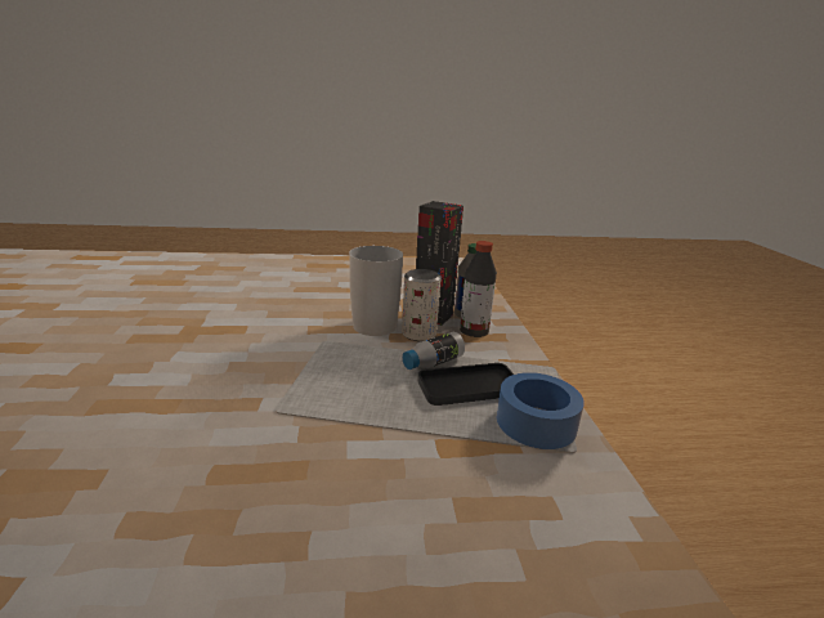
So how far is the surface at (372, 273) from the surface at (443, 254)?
14.5 cm
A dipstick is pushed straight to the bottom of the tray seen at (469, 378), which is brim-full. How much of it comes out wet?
1.1 cm
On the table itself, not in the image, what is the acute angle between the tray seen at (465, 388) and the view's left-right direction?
15 deg
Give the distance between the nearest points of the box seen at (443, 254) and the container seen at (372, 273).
3.7 cm
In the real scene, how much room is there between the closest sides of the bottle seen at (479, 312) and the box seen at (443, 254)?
3.4 cm
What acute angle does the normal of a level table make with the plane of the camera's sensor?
24 deg
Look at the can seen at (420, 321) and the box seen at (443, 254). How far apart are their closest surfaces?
2.5 cm
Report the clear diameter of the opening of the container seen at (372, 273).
9.6 cm
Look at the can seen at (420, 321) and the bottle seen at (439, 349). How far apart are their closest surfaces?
4.6 cm
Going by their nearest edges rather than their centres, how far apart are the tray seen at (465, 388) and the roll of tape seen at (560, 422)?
1.0 cm
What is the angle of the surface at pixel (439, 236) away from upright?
0 deg
